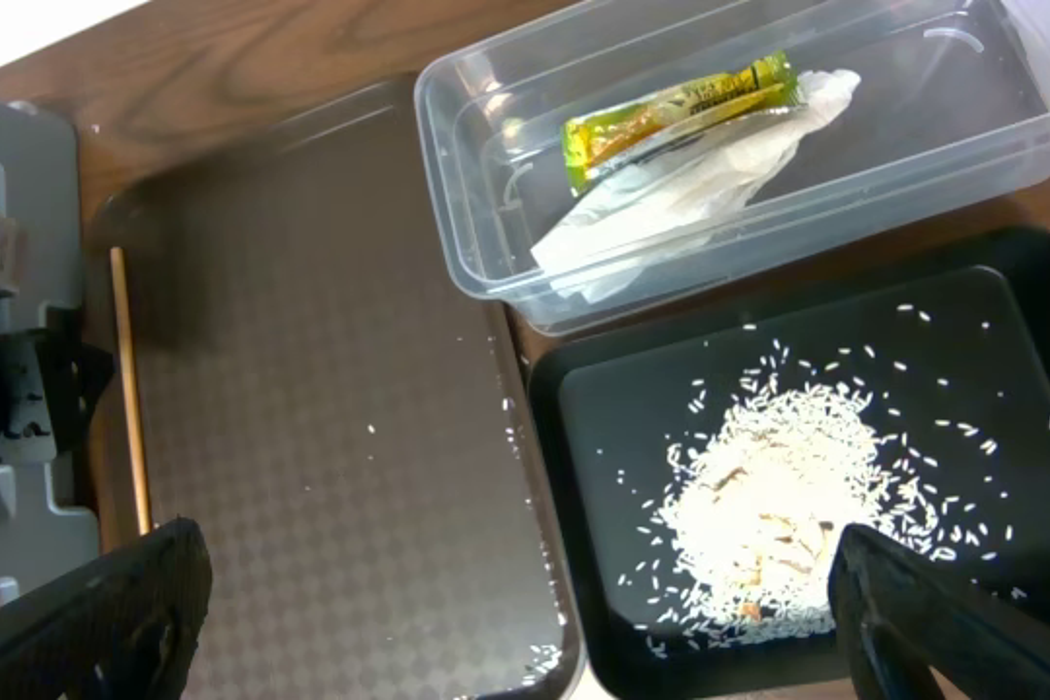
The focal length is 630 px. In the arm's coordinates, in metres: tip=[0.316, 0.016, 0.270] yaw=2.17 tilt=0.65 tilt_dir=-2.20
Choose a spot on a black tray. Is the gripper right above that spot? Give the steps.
Black tray: at (1033, 368)
Where the gripper would land: (634, 495)
Error right in the image ≈ 0.204 m
Error up in the image ≈ 0.067 m
Image right, in the arm's axes = (cos(yaw), sin(yaw)) = (cos(2.17), sin(2.17)) = (-0.564, 0.826)
Image up, in the arm's axes = (-sin(yaw), cos(yaw)) = (-0.826, -0.564)
Move = error right × image right + error up × image up = 0.204 × (-0.564, 0.826) + 0.067 × (-0.826, -0.564) = (-0.170, 0.131) m
New position = tip + move = (0.316, 0.016) + (-0.170, 0.131) = (0.146, 0.147) m
Distance to move = √((-0.170)² + 0.131²) = 0.215 m
Lined up (within 0.02 m)? 0.215 ≥ 0.02, so no
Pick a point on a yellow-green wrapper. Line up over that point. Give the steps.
Yellow-green wrapper: at (601, 133)
Where the gripper would land: (634, 495)
Error right in the image ≈ -0.011 m
Error up in the image ≈ 0.209 m
Image right, in the arm's axes = (cos(yaw), sin(yaw)) = (cos(2.17), sin(2.17)) = (-0.564, 0.826)
Image up, in the arm's axes = (-sin(yaw), cos(yaw)) = (-0.826, -0.564)
Move = error right × image right + error up × image up = -0.011 × (-0.564, 0.826) + 0.209 × (-0.826, -0.564) = (-0.166, -0.127) m
New position = tip + move = (0.316, 0.016) + (-0.166, -0.127) = (0.150, -0.111) m
Distance to move = √((-0.166)² + (-0.127)²) = 0.209 m
Lined up before the move (within 0.02 m)? 0.209 ≥ 0.02, so no
